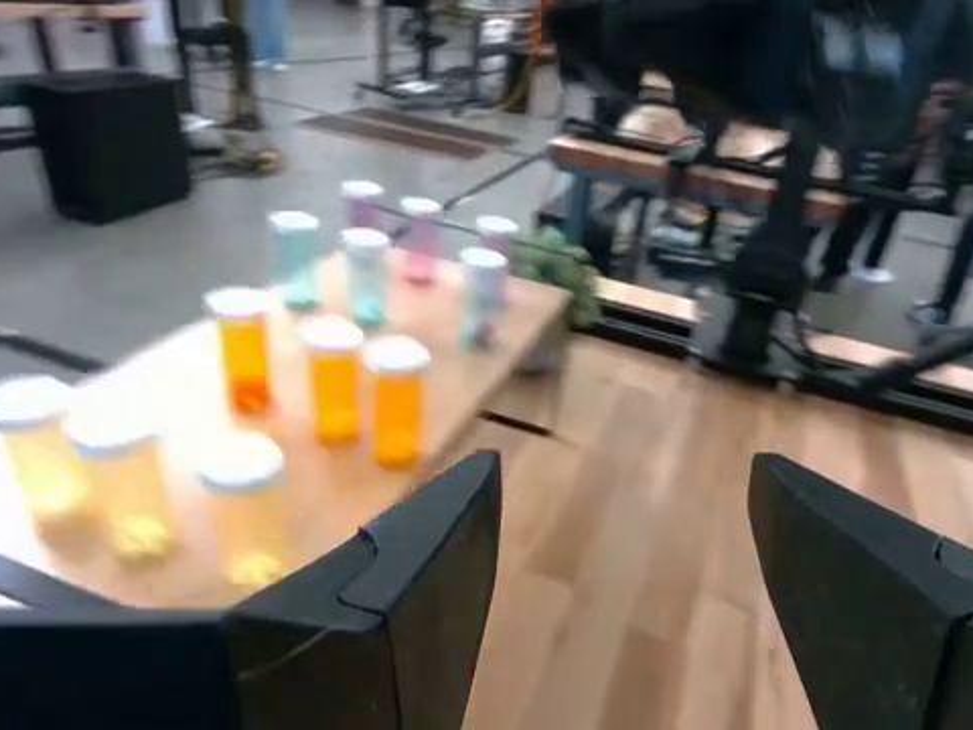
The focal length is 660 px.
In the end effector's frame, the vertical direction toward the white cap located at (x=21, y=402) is down.
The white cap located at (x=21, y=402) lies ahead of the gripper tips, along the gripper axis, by 12.3 centimeters.
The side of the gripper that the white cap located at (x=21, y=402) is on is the left.
